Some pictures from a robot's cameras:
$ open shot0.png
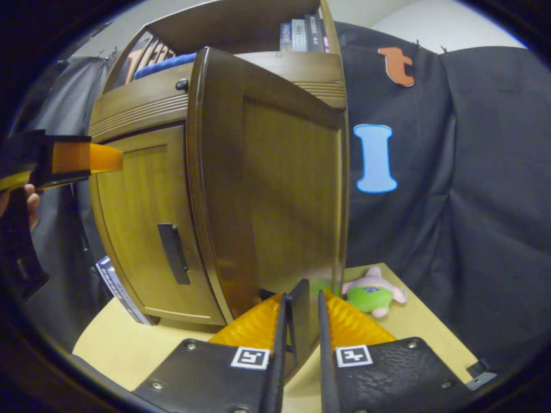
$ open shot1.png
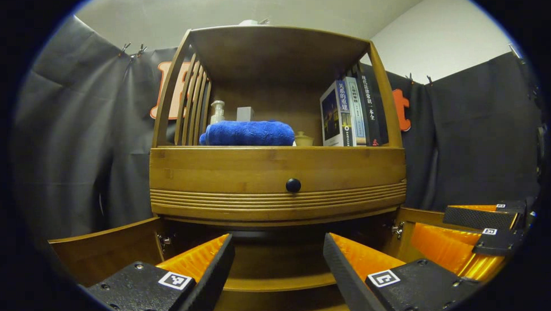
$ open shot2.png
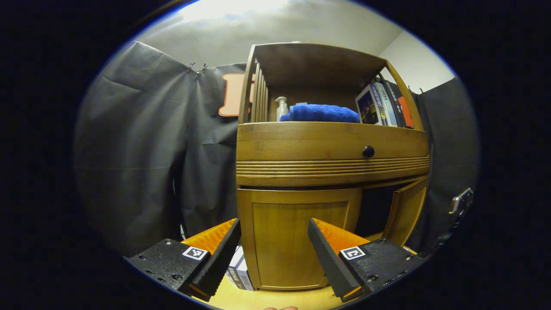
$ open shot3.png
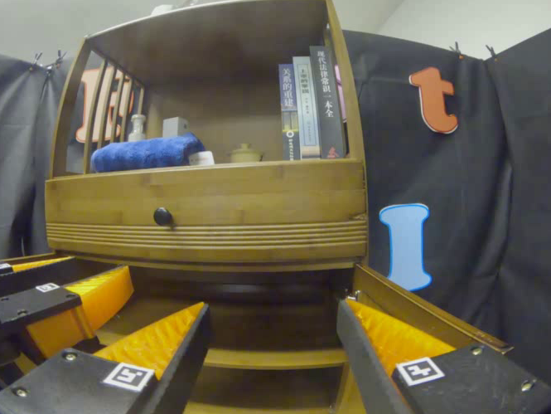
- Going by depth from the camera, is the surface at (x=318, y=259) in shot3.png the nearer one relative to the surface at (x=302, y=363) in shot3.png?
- Yes.
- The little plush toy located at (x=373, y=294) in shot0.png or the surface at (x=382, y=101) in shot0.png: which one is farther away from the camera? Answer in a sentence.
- When the little plush toy located at (x=373, y=294) in shot0.png and the surface at (x=382, y=101) in shot0.png are compared by camera distance, the farther is the surface at (x=382, y=101) in shot0.png.
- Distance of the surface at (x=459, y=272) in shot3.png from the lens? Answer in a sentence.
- From the lens, the surface at (x=459, y=272) in shot3.png is about 711 mm away.
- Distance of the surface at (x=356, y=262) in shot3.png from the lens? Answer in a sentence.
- Seen from the camera, the surface at (x=356, y=262) in shot3.png lies at a depth of 330 mm.
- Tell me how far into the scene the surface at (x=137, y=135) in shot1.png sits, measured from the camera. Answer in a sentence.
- From the lens, the surface at (x=137, y=135) in shot1.png is about 590 mm away.
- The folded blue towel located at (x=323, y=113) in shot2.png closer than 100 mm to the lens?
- No.
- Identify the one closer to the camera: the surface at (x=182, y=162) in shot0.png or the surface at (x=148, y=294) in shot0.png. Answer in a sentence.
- Of the surface at (x=182, y=162) in shot0.png and the surface at (x=148, y=294) in shot0.png, nearest the camera position is the surface at (x=182, y=162) in shot0.png.
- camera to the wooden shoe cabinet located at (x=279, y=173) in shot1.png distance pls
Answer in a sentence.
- The depth at the wooden shoe cabinet located at (x=279, y=173) in shot1.png is 301 mm.
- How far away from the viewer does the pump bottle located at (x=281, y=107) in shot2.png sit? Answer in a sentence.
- Seen from the camera, the pump bottle located at (x=281, y=107) in shot2.png lies at a depth of 502 mm.
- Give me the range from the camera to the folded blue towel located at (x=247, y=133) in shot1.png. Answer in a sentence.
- The folded blue towel located at (x=247, y=133) in shot1.png lies at roughly 335 mm from the camera.
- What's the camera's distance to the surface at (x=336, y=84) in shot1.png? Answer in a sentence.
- Measured from the camera, the surface at (x=336, y=84) in shot1.png is 479 mm away.
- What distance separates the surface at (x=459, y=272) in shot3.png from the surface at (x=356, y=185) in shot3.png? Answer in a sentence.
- The estimated distance from the surface at (x=356, y=185) in shot3.png to the surface at (x=459, y=272) in shot3.png is 707 mm.
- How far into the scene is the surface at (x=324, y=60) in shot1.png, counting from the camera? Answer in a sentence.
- The surface at (x=324, y=60) in shot1.png is at a depth of 531 mm.
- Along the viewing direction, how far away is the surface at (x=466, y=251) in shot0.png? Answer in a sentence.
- From where the picture was taken, the surface at (x=466, y=251) in shot0.png is about 602 mm away.
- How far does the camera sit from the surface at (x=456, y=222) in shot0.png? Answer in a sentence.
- In camera coordinates, the surface at (x=456, y=222) in shot0.png has a depth of 667 mm.
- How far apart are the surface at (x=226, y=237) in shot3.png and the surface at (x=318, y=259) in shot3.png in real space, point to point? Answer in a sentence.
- Going straight from the surface at (x=226, y=237) in shot3.png to the surface at (x=318, y=259) in shot3.png covers 122 mm.
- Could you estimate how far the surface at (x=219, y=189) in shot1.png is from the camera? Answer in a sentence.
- The surface at (x=219, y=189) in shot1.png lies at roughly 292 mm from the camera.
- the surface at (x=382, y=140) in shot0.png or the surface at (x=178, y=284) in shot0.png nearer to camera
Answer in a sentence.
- Comparing the surface at (x=382, y=140) in shot0.png with the surface at (x=178, y=284) in shot0.png, the nearer to the camera is the surface at (x=178, y=284) in shot0.png.
